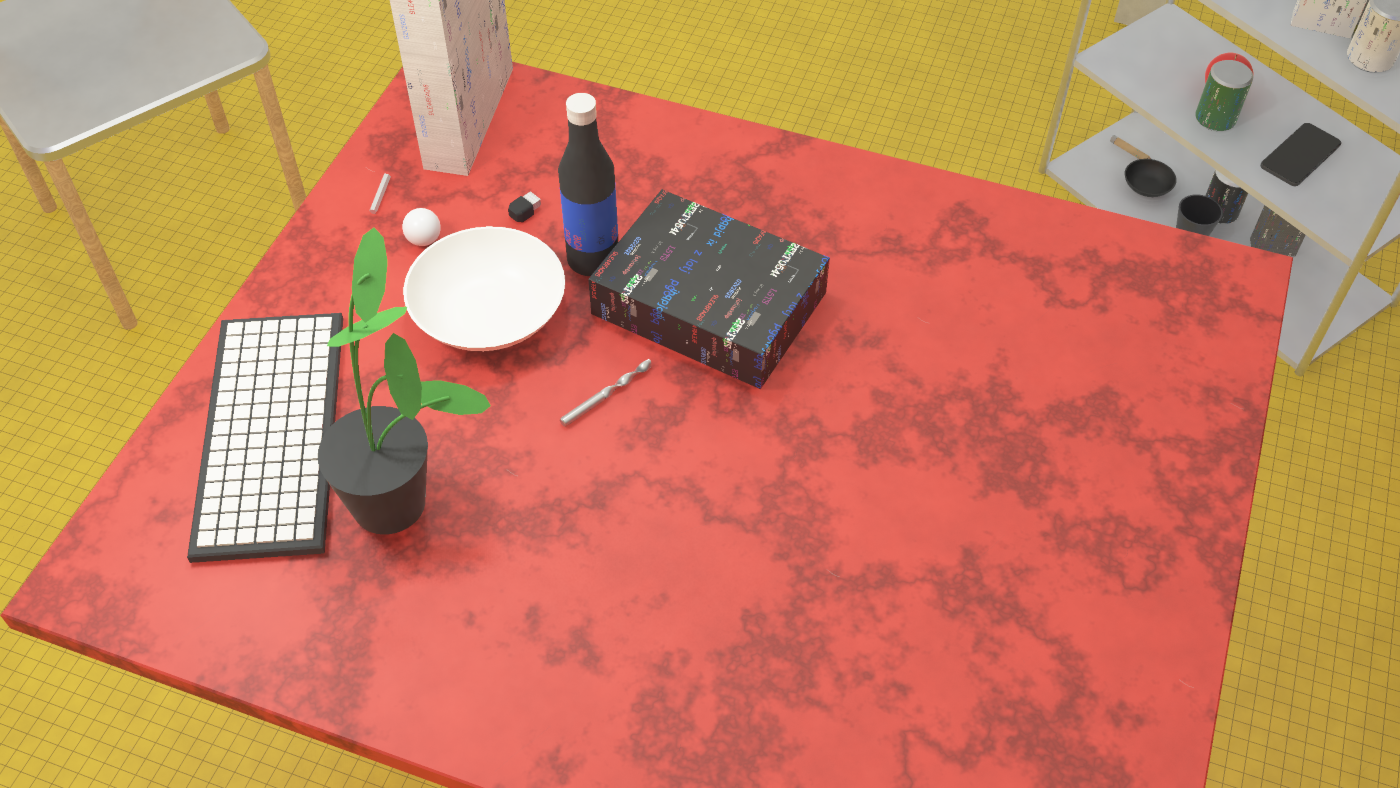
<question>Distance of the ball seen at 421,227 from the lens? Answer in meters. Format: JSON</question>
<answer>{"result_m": 1.67}</answer>
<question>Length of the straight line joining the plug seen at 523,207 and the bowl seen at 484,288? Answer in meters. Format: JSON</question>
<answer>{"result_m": 0.12}</answer>
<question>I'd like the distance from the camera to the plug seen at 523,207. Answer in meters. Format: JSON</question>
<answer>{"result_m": 1.71}</answer>
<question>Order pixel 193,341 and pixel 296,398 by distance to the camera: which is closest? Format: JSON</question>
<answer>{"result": "pixel 296,398"}</answer>
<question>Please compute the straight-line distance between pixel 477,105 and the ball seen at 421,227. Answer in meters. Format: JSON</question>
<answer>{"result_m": 0.19}</answer>
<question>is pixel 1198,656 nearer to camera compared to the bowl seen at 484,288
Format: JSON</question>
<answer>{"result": true}</answer>
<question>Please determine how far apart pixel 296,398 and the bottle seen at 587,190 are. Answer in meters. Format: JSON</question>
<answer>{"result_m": 0.37}</answer>
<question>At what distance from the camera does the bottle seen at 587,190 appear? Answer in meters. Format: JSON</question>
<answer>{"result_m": 1.57}</answer>
